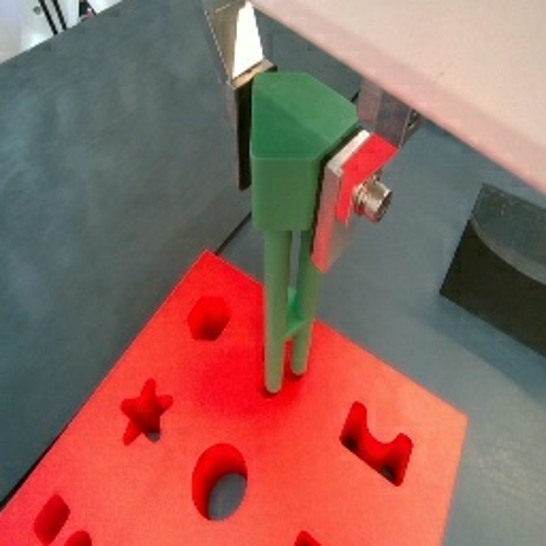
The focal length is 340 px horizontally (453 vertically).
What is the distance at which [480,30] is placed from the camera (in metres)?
0.061

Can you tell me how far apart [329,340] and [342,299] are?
0.086m

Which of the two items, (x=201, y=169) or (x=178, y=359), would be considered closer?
(x=178, y=359)

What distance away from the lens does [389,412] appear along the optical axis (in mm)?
224

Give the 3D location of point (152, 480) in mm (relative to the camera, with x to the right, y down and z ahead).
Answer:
(-73, 99, 212)

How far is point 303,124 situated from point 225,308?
18.4cm

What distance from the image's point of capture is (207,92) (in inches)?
14.68

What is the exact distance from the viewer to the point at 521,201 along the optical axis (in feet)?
1.103

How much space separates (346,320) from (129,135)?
0.251 metres

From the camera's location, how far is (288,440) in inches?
8.64

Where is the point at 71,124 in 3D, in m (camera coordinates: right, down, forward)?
(-0.175, -0.101, 0.296)

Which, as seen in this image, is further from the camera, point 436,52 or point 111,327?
point 111,327

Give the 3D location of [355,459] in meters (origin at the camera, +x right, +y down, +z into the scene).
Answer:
(0.056, 0.088, 0.211)

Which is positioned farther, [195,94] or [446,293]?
[195,94]

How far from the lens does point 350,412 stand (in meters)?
0.234

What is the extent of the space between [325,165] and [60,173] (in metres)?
0.268

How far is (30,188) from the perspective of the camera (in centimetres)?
27.7

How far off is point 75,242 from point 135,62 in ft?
0.484

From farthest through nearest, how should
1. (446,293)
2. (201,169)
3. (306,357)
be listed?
(201,169), (446,293), (306,357)

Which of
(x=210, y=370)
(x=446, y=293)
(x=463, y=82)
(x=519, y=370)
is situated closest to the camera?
(x=463, y=82)

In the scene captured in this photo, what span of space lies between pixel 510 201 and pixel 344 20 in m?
0.358

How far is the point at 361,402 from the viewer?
0.752ft

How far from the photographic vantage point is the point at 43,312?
0.276 m
